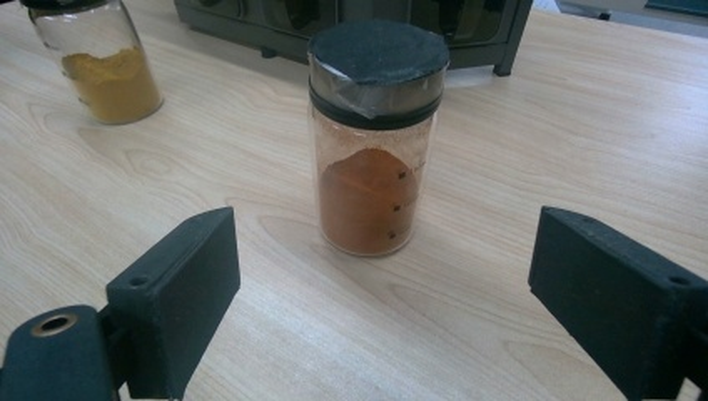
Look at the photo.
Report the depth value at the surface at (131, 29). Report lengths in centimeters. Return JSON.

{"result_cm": 26.6}

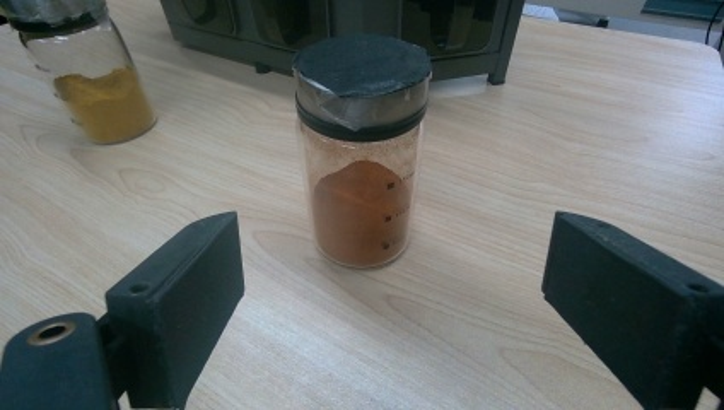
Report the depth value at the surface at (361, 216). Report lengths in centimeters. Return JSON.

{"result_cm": 17.8}

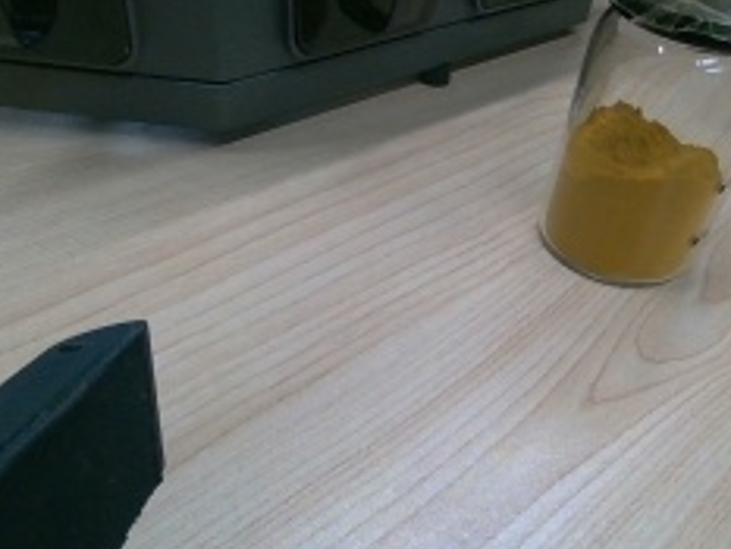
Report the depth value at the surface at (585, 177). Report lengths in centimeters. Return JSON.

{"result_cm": 21.6}

